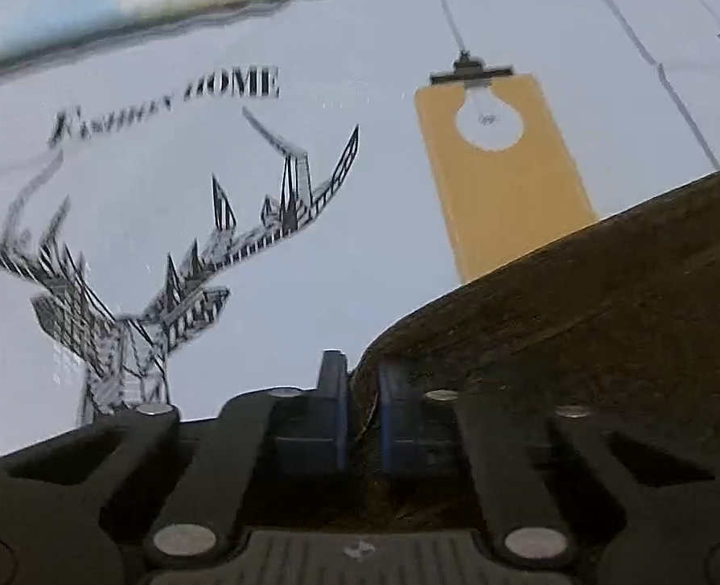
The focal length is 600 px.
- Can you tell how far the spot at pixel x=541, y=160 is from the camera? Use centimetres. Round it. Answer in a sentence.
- The distance between the lens and the spot at pixel x=541, y=160 is 25 centimetres.
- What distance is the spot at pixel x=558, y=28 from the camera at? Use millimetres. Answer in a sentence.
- In camera coordinates, the spot at pixel x=558, y=28 has a depth of 298 millimetres.
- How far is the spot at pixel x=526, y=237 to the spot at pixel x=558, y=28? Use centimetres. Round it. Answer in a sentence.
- A string stretched from the spot at pixel x=526, y=237 to the spot at pixel x=558, y=28 would measure 14 centimetres.
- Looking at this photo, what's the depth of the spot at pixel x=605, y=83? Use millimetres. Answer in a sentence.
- The spot at pixel x=605, y=83 lies at roughly 276 millimetres from the camera.
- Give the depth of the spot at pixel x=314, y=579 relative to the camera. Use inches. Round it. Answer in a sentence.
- The estimated depth of the spot at pixel x=314, y=579 from the camera is 2 inches.
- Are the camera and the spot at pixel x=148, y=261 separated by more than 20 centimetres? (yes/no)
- yes
